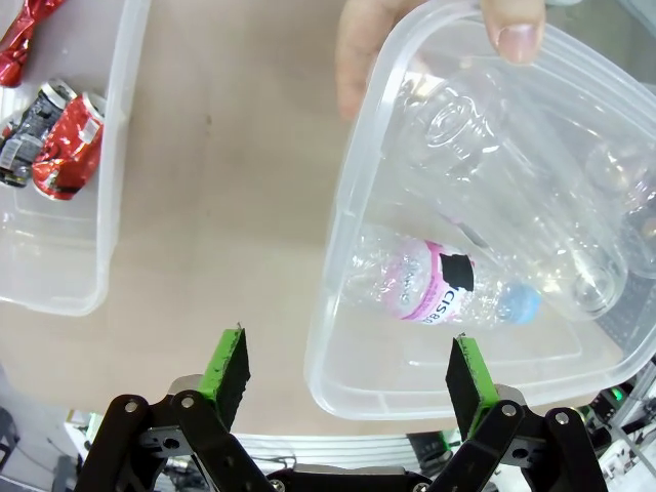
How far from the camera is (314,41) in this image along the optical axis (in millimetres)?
303

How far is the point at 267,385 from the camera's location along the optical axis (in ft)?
1.517

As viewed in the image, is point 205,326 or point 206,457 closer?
point 206,457

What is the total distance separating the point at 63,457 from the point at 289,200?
2533 millimetres

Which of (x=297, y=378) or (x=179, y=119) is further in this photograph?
(x=297, y=378)

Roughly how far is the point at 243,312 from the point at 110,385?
0.234m

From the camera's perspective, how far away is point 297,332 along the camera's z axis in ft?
1.421

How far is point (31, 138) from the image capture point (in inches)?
9.95

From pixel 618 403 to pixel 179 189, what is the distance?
187.3 centimetres

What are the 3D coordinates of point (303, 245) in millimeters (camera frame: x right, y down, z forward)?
(-25, -6, 387)

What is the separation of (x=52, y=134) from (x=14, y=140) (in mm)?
45

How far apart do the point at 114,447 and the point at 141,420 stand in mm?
13

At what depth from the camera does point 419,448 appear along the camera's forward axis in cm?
74.5

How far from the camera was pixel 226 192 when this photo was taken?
0.350m

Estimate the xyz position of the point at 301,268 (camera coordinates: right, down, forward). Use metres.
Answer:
(-0.028, 0.018, 0.398)

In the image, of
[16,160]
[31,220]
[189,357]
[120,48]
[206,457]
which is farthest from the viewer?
[189,357]

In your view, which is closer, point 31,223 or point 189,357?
point 31,223

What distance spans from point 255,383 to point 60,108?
1.282 ft

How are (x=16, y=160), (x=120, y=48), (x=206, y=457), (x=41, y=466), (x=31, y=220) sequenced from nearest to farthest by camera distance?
(x=206, y=457) < (x=120, y=48) < (x=16, y=160) < (x=31, y=220) < (x=41, y=466)

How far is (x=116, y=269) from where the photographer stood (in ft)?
1.185

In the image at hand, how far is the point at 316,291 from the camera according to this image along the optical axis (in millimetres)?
413

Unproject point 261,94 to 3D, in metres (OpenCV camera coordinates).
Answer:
(-0.061, -0.144, 0.317)

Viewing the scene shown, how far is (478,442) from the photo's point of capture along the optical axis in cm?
8.2
